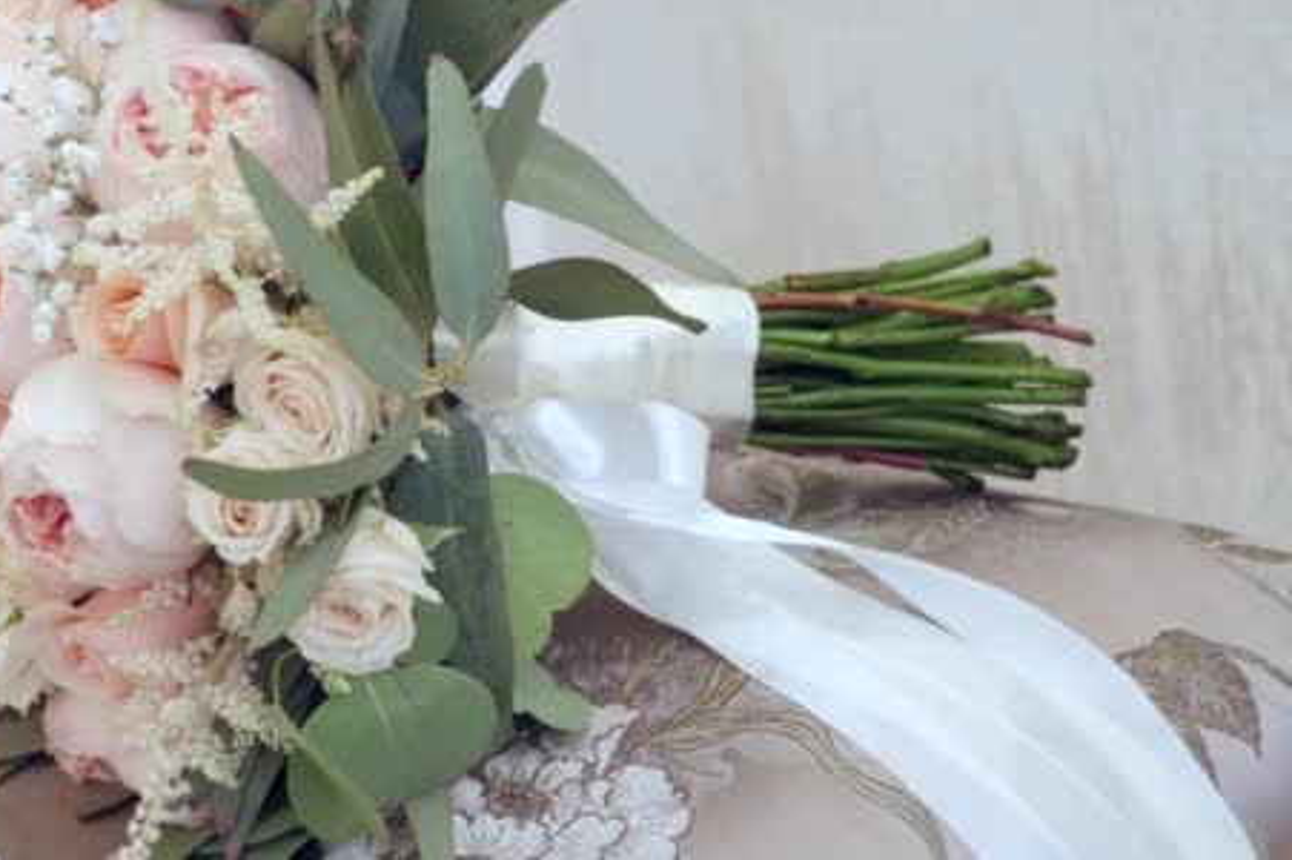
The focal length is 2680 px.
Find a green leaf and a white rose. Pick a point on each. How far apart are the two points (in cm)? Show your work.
Green leaf: pixel (468, 551), depth: about 76.6 cm
White rose: pixel (368, 600), depth: about 73.9 cm
Offset across the image: about 3.0 cm
Depth offset = 76.6 - 73.9 = 2.7 cm
Distance = sqrt(offset across the image^2 + depth offset^2) = sqrt(3.0^2 + 2.7^2) = 4.0 cm
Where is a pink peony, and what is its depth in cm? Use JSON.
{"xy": [93, 474], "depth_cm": 75.0}
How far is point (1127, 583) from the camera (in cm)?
85.7
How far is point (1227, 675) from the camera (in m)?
0.83
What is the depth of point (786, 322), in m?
0.95
